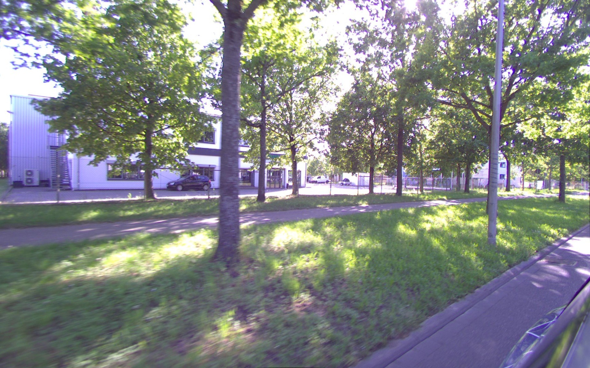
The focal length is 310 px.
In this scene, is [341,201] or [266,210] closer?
[266,210]

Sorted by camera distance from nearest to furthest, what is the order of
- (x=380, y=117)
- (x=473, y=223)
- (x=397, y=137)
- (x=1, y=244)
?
1. (x=1, y=244)
2. (x=473, y=223)
3. (x=380, y=117)
4. (x=397, y=137)

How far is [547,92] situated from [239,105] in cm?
1070

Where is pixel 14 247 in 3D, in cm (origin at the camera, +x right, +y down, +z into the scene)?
(-452, 105, 498)

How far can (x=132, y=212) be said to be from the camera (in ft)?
30.0

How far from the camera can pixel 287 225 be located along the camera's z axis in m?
7.76

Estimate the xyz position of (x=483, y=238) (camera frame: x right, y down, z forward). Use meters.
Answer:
(4.55, 1.32, 7.23)

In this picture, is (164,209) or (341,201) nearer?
(164,209)

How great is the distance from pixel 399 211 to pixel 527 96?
5886 mm

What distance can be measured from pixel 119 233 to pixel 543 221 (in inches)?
491

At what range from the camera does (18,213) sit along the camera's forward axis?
793 centimetres

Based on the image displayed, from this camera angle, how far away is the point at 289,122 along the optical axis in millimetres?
20609

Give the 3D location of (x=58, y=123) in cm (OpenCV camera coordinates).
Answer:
(-954, -225, 1254)

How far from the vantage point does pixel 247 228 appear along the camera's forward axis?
24.0 feet

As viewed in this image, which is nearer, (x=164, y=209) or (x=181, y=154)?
(x=164, y=209)

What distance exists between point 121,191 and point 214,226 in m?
21.3

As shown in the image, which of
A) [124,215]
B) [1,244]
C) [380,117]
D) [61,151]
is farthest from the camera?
[380,117]

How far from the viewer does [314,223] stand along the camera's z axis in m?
8.24

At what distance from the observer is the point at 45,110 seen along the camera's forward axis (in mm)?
11721

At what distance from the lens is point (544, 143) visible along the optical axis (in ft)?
70.5

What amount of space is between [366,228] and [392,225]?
90 centimetres

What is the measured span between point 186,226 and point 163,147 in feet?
27.5

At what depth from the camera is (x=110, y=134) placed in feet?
45.0
